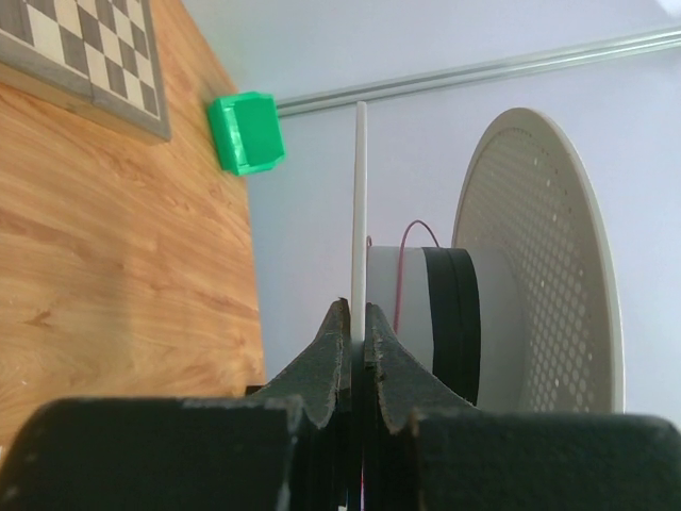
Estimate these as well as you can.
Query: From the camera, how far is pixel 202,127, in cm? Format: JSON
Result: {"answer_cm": 70.1}
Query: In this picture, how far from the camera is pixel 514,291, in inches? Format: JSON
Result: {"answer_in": 8.4}
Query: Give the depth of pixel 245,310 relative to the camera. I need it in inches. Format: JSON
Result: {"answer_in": 29.7}
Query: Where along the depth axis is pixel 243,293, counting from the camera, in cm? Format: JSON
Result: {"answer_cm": 75.2}
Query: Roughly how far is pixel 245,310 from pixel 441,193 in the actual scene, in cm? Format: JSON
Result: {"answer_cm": 44.3}
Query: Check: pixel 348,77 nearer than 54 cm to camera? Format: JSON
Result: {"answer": false}
